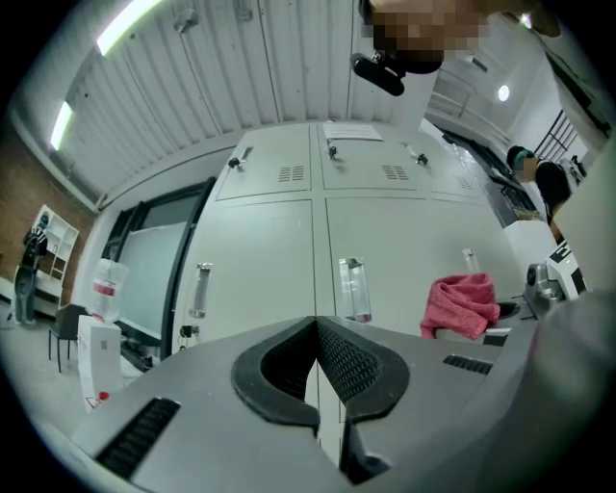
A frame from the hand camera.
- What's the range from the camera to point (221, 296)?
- 23.1 cm
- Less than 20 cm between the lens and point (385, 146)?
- no
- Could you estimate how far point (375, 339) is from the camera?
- 6.9 cm
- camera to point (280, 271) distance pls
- 24.7 cm
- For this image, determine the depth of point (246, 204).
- 32.3 cm
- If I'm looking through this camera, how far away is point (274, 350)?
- 6.5 cm
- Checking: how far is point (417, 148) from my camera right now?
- 41.7 cm
